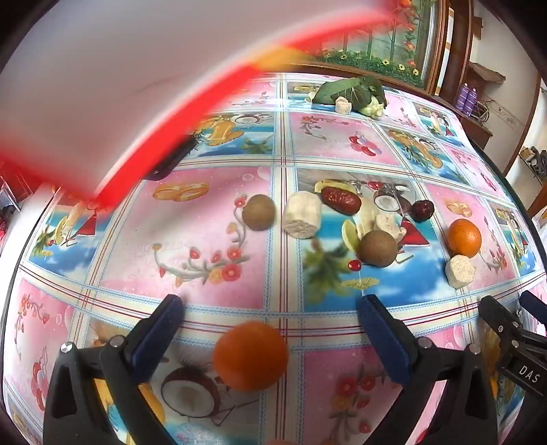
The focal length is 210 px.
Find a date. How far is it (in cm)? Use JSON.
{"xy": [344, 201], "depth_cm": 14.9}
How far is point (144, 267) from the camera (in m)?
0.127
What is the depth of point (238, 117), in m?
0.263
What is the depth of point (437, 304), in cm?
10.8
